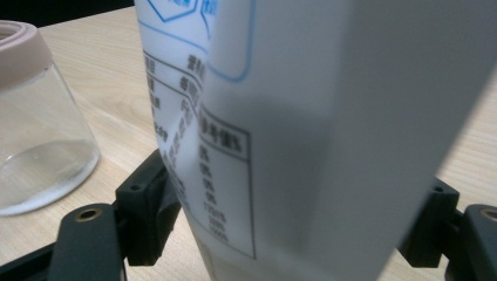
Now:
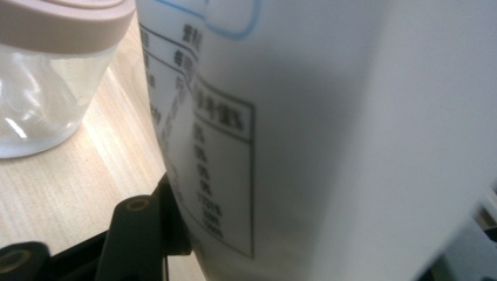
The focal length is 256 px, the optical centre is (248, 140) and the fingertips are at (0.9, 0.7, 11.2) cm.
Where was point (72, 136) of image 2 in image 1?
[97, 166]
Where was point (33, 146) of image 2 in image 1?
[74, 184]
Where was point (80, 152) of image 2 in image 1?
[108, 174]
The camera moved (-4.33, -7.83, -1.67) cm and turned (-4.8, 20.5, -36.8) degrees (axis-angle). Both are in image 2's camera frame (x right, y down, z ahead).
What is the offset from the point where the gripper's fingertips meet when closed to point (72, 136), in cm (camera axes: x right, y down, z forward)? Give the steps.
Match in image 1: (97, 166)
Lens distortion: small
Corrected for the turn = (97, 166) rotated by (4.8, -20.5, 36.8) degrees = (-34, -16)
Disparity in y = -16 − 136 = -152 px
Pixels from centre = -16 − 140 = -156 px
Depth = (focal length × move down − pixels from centre × move ahead) ÷ disparity = (256 × (-7.83) − (-156) × (-1.67)) ÷ (-152) = (-2004.48 − 260.52) ÷ (-152) = -2265 ÷ (-152) = 14.9 cm
Right of the camera ≈ -10.4 cm
Down from the camera ≈ -0.2 cm
From the fingertips = (right, down, depth) − fingertips = (-10.4, -0.2, 14.9) − (0.9, 0.7, 11.2) = (-11.3, -0.9, 3.7) cm
Between the fingers? no
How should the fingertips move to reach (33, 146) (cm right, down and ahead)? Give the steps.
Match in image 1: (74, 184)
Lens distortion: small
Corrected for the turn = (74, 184) rotated by (4.8, -20.5, 36.8) degrees = (-88, -22)
Disparity in y = -22 − 146 = -168 px
Pixels from centre = -22 − 140 = -162 px
Depth = (focal length × move down − pixels from centre × move ahead) ÷ disparity = (256 × (-7.83) − (-162) × (-1.67)) ÷ (-168) = (-2004.48 − 270.54) ÷ (-168) = -2275.02 ÷ (-168) = 13.5 cm
Right of the camera ≈ -11.5 cm
Down from the camera ≈ 0.4 cm
From the fingertips = (right, down, depth) − fingertips = (-11.5, 0.4, 13.5) − (0.9, 0.7, 11.2) = (-12.4, -0.3, 2.3) cm
Between the fingers? no
